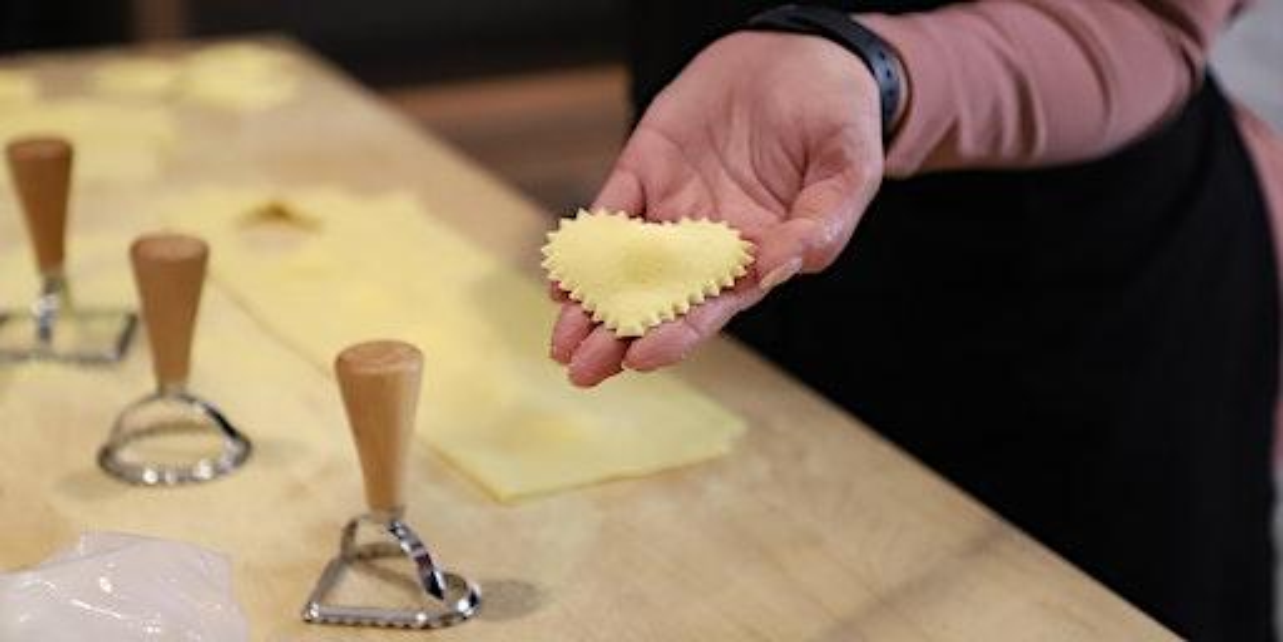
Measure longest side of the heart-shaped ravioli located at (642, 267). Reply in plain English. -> Best guess, 7.8 cm.
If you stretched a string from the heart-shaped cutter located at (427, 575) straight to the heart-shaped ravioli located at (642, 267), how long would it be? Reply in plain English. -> Somewhere around 14.3 cm.
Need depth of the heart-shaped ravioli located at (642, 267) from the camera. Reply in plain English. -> It's about 118.7 cm away.
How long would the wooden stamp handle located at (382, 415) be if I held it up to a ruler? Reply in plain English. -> 6.2 cm or so.
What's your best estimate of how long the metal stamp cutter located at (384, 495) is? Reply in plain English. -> 10.4 cm or so.
